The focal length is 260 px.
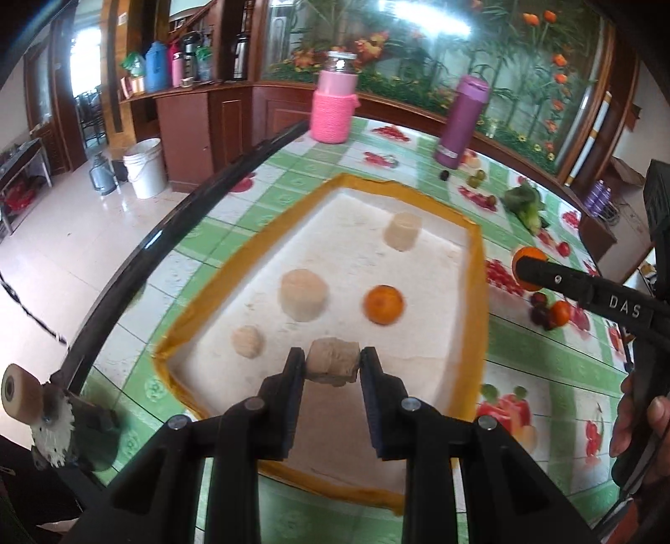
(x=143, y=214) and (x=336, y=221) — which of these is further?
(x=143, y=214)

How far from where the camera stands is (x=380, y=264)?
0.255 metres

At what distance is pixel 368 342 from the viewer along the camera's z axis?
20.0 cm

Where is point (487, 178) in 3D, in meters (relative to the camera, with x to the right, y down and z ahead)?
(0.381, -0.269, 0.501)

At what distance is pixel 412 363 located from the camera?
0.193 m

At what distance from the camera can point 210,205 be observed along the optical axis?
275 millimetres

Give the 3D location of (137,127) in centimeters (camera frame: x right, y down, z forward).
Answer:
(-141.9, -118.6, 120.4)

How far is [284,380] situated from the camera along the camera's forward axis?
0.093m

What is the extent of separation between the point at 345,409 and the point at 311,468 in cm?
4.9

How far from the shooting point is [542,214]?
473 millimetres

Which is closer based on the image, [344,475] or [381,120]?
[344,475]

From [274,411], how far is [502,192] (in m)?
0.632

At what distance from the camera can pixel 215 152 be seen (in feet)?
4.052

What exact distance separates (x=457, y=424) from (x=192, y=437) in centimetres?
8.5

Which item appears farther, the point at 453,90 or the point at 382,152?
the point at 453,90

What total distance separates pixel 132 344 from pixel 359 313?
196mm

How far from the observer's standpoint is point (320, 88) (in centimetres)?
35.6
